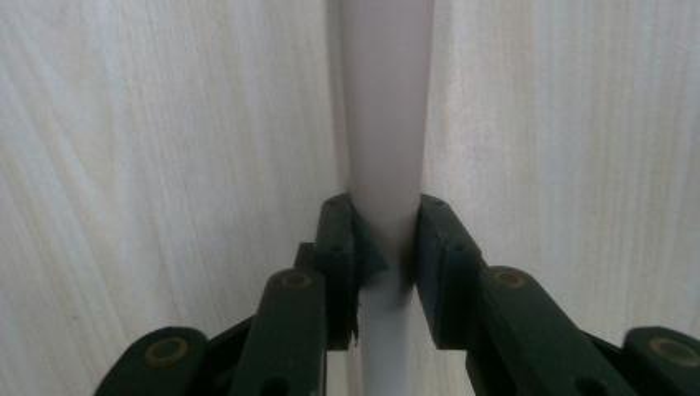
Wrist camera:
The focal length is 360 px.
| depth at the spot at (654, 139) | 5 inches |
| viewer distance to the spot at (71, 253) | 5 inches |
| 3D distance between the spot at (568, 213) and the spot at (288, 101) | 4 inches |
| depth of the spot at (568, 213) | 5 inches |
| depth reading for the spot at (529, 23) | 4 inches |
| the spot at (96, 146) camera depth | 4 inches |
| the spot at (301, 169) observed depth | 5 inches |
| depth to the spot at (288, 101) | 4 inches |
